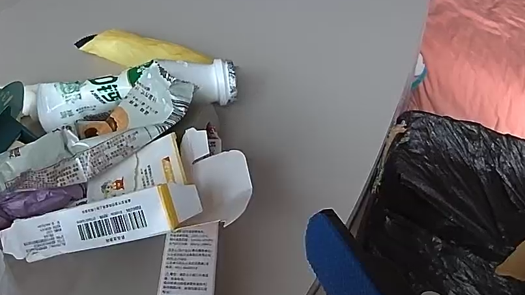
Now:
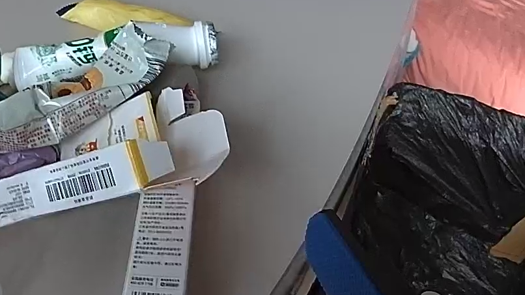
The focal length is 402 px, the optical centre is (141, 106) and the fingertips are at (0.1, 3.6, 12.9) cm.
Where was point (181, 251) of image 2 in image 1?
[206, 286]
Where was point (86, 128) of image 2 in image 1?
[113, 167]
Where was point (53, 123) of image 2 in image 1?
[81, 163]
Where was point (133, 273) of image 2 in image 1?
out of view
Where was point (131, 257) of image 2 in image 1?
[160, 292]
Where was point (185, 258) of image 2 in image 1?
[210, 292]
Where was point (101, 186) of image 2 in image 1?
[133, 227]
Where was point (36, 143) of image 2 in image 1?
[65, 182]
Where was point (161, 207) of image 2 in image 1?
[187, 244]
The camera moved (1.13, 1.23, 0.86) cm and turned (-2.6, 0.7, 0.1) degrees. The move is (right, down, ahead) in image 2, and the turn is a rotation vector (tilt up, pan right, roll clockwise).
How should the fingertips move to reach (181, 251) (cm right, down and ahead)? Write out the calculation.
Same point in image 1: (206, 286)
Lens distortion: too large to triangulate
Depth by eye: about 17.1 cm
Right of the camera: about 1.8 cm
Down from the camera: about 6.5 cm
From the fingertips = (right, down, depth) - fingertips = (1.8, 6.5, 17.1) - (0.1, 3.6, 12.9) = (1.7, 2.9, 4.2) cm
Between the fingers? no
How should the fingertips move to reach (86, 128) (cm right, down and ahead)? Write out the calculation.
Same point in image 1: (113, 167)
Lens distortion: small
Without the rotation = (113, 167) rotated by (2.6, -0.7, -0.1) degrees = (108, 149)
Parallax in x = 108 - 86 = 22 px
Pixels from centre = 108 - 141 = -33 px
Depth = (focal length * move right - pixels from centre * move ahead) / parallax = (402 * 1.13 - (-33) * 0.86) / 22 = (454.26 - (-28.38)) / 22 = 482.64 / 22 = 21.9 cm
Right of the camera = (x - centre x) * depth / focal length = (86 - 141) * 21.9 / 402 = -3.0 cm
Down from the camera = (y - centre y) * depth / focal length = (128 - 106) * 21.9 / 402 = 1.2 cm
From the fingertips = (right, down, depth) - fingertips = (-3.0, 1.2, 21.9) - (0.1, 3.6, 12.9) = (-3.1, -2.4, 9.0) cm
Between the fingers? no
